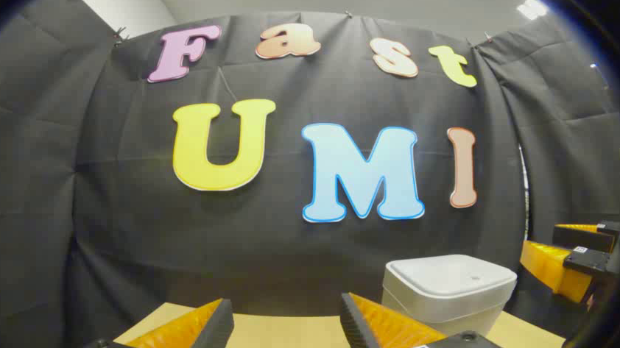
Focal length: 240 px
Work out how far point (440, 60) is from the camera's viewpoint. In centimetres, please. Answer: 80.1 centimeters
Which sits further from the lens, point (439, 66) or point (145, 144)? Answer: Point (439, 66)
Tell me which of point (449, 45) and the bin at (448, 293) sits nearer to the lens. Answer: The bin at (448, 293)
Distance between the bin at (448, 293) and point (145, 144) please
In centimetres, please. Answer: 87.2 centimeters
